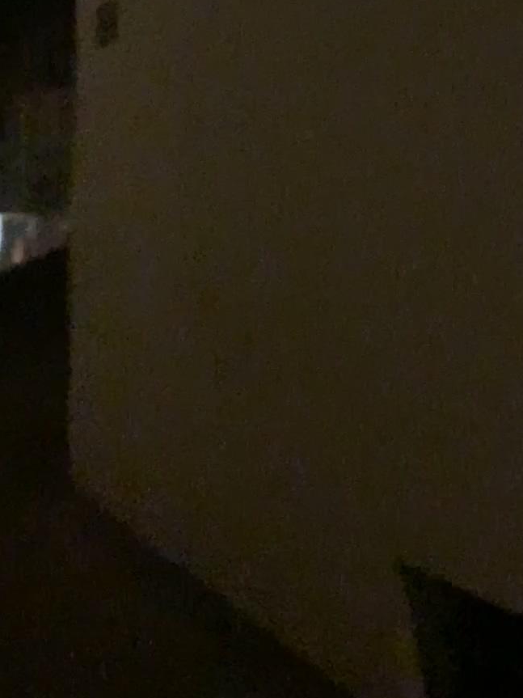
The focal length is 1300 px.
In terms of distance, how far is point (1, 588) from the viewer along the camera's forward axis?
4841 mm

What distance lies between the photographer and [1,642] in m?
4.32

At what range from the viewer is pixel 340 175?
142 inches

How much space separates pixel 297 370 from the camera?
3889 millimetres

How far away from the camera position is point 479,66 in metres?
2.98

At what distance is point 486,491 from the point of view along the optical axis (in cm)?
304

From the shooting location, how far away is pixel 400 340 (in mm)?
3352

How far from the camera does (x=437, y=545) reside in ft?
10.7

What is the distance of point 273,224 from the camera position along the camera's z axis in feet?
13.1
